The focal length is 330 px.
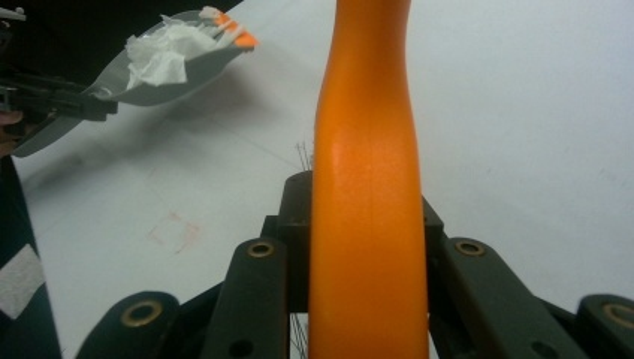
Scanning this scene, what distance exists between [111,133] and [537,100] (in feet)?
1.460

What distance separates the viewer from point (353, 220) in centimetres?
7.0

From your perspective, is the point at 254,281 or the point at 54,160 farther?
the point at 54,160

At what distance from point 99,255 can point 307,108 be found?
21.6cm

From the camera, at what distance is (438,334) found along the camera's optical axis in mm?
71

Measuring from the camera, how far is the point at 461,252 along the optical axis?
7.2cm

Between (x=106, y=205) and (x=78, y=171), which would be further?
(x=78, y=171)

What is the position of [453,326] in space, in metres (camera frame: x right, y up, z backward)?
(0.029, -0.031, -0.068)

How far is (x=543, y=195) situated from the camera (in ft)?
0.603

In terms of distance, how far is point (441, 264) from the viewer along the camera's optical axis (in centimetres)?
7.4

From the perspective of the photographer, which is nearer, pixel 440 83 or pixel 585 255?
pixel 585 255

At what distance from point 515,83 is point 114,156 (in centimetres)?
39.8

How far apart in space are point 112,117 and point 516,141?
0.461 metres

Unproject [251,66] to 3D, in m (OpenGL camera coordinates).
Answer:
(-0.080, 0.140, -0.405)

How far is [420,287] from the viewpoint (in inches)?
2.70

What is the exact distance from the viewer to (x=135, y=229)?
269 mm

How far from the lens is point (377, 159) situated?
0.075 meters

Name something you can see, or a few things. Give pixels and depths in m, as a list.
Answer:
- orange handle [367, 186]: 0.073 m
- dustpan [159, 94]: 0.290 m
